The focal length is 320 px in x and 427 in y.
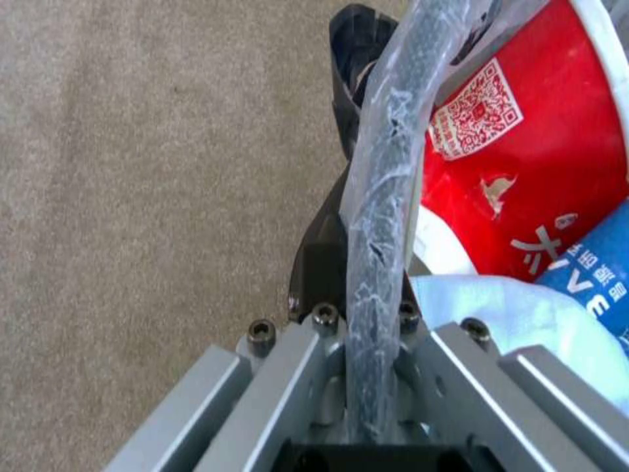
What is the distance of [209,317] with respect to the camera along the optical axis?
384mm

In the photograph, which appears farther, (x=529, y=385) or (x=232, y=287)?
(x=232, y=287)

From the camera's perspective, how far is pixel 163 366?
14.24 inches

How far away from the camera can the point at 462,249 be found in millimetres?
181

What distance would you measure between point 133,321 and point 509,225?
378 mm

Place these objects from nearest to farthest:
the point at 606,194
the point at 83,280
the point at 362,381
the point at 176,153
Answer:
the point at 362,381 < the point at 606,194 < the point at 83,280 < the point at 176,153

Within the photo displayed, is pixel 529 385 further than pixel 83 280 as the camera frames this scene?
No

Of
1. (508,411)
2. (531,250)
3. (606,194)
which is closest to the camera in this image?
(508,411)

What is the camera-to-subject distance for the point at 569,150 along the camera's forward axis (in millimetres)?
146

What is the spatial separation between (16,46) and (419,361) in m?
0.611

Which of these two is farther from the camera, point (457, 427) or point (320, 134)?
point (320, 134)

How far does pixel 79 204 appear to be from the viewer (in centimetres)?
39.7

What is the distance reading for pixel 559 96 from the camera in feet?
0.458

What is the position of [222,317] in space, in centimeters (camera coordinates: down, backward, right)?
(7.2, -38.6, -11.0)

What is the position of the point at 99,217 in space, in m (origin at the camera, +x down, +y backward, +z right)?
(-0.019, -0.396, -0.267)

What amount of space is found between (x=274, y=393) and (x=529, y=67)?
15.1cm

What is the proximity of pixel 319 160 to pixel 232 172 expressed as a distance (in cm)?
12.3

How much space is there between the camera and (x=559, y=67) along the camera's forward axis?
13.7 cm

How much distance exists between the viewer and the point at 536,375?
7.6 cm

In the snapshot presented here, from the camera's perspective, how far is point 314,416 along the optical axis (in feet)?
0.303

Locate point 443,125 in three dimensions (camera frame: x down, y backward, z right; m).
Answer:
(-0.045, -0.171, 0.069)

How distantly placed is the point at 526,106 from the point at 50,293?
0.464 metres

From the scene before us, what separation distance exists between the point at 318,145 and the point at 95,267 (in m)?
0.311
